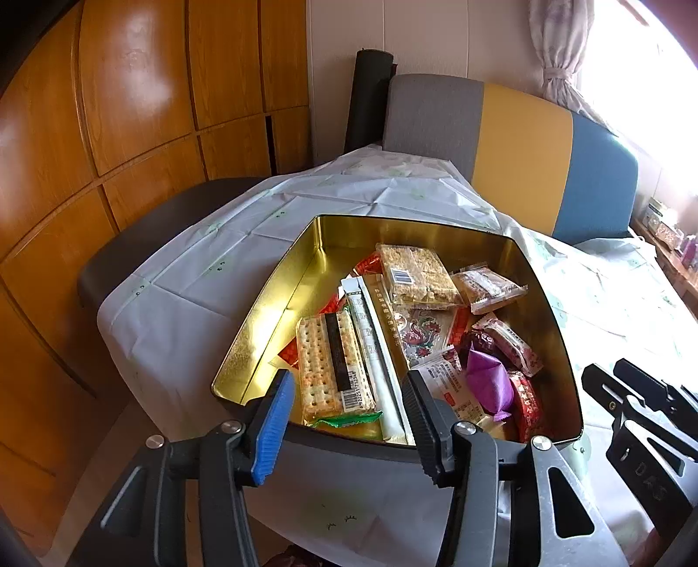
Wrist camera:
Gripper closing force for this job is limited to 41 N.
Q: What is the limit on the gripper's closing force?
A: 41 N
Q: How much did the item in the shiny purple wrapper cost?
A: I can't tell what the purple-wrapped item cost from this photo.
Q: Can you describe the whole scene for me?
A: A gold-coloured tray holding assorted wrapped snacks sits on a table covered with a pale cloth. Black gripper parts reach in from the bottom and right edges. Behind the table are wood panelling, a grey, yellow and blue backrest, and a bright curtained window.
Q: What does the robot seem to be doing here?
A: Picking up or sorting packaged snacks
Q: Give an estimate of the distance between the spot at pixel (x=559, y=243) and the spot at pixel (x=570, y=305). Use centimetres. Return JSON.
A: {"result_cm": 21.0}
